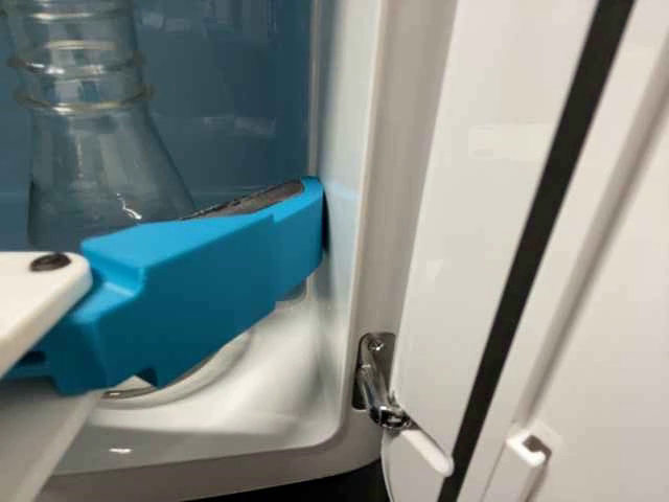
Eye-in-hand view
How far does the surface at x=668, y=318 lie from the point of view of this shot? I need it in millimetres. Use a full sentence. The depth of the surface at x=668, y=318 is 74 millimetres.
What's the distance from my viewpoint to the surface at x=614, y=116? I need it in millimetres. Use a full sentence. The surface at x=614, y=116 has a depth from the camera of 70 millimetres.
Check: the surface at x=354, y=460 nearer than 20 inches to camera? yep
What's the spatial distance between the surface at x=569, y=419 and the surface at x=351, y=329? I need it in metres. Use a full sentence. As the crow flies, the surface at x=569, y=419 to the surface at x=351, y=329 is 0.064 metres.
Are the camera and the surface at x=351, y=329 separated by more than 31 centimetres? nope
